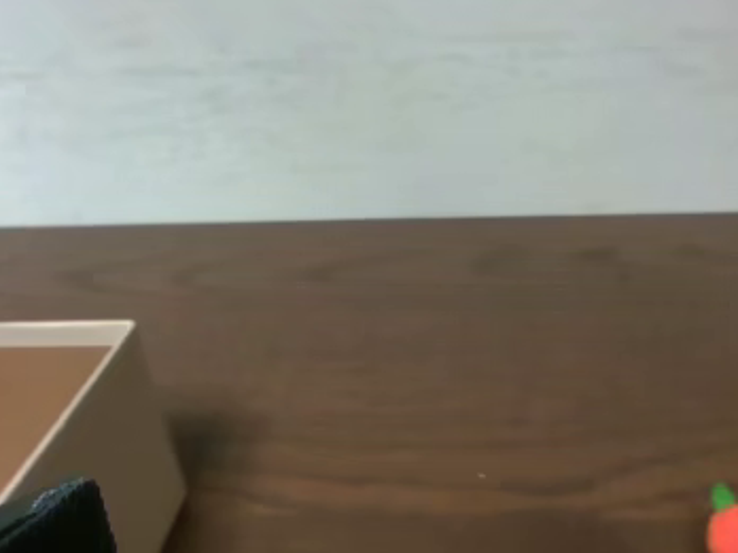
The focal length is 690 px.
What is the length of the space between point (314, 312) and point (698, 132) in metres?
0.34

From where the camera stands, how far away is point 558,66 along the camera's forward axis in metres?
0.54

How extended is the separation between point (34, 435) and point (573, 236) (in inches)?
16.29

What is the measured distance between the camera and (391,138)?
582mm

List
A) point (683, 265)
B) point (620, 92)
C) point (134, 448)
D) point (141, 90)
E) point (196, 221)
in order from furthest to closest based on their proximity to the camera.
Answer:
point (196, 221), point (141, 90), point (620, 92), point (683, 265), point (134, 448)

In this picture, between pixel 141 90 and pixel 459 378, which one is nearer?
pixel 459 378

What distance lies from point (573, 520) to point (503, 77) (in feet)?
1.18

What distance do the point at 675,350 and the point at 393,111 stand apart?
294 millimetres

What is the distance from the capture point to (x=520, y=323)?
456 mm

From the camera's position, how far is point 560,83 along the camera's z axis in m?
0.54

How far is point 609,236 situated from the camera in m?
0.56

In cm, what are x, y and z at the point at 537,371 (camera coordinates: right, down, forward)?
(10.2, 5.8, 40.8)

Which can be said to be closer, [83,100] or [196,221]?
[83,100]

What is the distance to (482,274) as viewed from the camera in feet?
1.71

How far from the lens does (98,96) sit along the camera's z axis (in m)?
0.60

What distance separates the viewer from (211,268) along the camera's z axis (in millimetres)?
568

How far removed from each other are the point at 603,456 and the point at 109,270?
16.54 inches

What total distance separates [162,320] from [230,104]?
197 millimetres

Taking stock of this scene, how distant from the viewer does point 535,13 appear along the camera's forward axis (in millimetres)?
518

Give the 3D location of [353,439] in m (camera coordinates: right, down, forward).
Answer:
(-0.008, 0.089, 0.373)

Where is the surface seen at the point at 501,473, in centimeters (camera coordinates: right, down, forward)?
(6.7, 9.9, 33.9)

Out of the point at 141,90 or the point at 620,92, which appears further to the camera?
the point at 141,90

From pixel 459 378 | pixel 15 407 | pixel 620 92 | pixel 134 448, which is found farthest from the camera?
pixel 620 92
